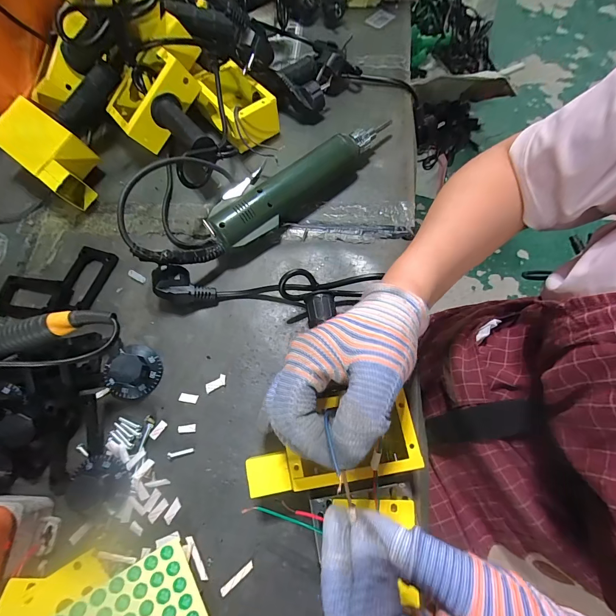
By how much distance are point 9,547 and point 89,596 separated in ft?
0.237

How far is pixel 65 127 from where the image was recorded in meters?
0.365

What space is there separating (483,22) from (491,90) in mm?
626

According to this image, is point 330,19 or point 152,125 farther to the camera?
point 330,19

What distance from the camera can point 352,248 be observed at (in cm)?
35.0

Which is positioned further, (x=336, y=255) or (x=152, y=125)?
(x=152, y=125)

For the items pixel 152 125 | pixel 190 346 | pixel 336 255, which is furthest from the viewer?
pixel 152 125

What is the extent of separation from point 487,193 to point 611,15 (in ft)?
8.270

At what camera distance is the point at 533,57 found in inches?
66.16

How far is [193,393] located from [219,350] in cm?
4.7

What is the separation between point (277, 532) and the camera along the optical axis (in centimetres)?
24.4

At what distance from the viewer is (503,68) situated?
5.268 feet

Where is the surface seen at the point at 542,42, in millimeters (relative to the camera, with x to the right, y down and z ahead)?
(1180, -1331, 1712)

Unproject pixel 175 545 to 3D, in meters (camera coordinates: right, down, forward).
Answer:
(-0.104, 0.186, 0.236)

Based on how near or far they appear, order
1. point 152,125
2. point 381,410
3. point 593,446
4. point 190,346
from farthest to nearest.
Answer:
point 152,125 > point 190,346 > point 593,446 > point 381,410

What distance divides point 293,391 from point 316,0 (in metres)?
0.594

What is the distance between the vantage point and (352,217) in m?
0.365

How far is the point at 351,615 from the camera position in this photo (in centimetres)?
12.2

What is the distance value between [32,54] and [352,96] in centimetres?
41.5

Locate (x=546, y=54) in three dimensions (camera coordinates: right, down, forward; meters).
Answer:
(1.189, -1.256, 1.691)

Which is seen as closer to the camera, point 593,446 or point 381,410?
point 381,410

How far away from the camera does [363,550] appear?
0.448ft

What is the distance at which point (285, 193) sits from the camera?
0.341m
